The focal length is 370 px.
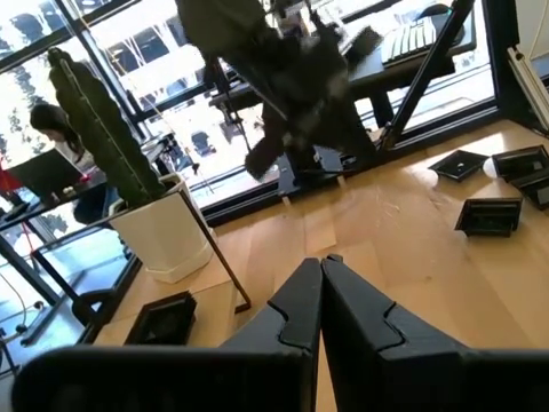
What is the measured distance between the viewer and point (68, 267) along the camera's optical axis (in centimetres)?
326.2

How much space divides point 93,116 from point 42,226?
353.1 centimetres

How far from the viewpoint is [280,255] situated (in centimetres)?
54.7

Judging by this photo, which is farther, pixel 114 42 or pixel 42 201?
pixel 114 42

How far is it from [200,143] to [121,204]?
279.1 centimetres

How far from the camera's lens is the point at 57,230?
349.5 centimetres

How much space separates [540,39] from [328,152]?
274.1 centimetres

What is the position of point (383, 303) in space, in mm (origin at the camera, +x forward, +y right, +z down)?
(73, 22, 20)

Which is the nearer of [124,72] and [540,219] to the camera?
[540,219]

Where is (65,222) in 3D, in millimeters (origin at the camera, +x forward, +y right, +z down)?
(3451, -1917, 154)

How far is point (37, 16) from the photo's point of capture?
115.07 inches

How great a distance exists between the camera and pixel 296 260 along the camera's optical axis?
1.709 ft

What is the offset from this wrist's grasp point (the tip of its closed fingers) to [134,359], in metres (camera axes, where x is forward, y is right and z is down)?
(-0.074, -0.027, -0.006)

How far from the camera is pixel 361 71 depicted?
990mm

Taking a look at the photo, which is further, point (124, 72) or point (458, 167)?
point (124, 72)

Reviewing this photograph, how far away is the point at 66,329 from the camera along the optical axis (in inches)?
91.86

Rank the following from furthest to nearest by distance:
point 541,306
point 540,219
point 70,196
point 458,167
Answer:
point 70,196
point 458,167
point 540,219
point 541,306

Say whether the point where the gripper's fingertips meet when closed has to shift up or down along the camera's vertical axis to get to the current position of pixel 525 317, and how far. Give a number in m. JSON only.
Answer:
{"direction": "down", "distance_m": 0.075}

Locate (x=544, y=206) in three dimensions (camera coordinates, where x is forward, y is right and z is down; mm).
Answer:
(400, 302, 1)

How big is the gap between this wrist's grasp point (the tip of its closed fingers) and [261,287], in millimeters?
403

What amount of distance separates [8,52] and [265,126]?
3.60m

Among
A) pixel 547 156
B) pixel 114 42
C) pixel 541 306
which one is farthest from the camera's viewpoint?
pixel 114 42

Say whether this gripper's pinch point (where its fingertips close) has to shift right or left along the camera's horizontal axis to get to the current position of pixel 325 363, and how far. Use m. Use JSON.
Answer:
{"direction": "right", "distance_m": 0.035}

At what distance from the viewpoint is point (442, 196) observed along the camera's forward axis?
504 millimetres

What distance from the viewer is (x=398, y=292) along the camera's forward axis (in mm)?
390

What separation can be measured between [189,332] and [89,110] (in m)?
0.32

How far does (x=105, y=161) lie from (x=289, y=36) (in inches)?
14.00
